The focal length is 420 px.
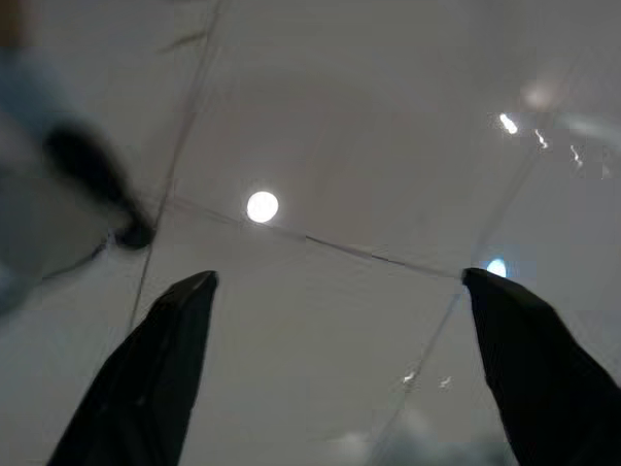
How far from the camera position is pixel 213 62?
58.5 cm

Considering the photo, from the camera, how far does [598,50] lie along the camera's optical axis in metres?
0.84

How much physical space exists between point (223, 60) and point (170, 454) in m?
0.59

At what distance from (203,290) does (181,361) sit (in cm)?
1.9

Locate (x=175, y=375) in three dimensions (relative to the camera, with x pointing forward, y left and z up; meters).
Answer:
(0.080, 0.026, -0.027)

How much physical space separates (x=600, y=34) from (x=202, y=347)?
3.447ft

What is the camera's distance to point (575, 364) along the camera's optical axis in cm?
7.3

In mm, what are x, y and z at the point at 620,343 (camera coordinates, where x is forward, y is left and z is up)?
(1038, -762, -272)

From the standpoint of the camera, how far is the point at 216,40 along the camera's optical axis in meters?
0.58

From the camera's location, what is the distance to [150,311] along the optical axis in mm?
84

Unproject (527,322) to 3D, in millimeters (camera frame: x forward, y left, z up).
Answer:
(83, -43, -18)

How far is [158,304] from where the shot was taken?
8.7cm

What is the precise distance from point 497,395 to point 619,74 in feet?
3.37

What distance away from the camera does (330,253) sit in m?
0.71

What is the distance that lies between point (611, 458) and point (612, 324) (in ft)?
3.83

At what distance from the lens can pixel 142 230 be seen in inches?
24.13

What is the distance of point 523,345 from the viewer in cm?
8.5

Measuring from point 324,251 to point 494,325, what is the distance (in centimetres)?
61.1
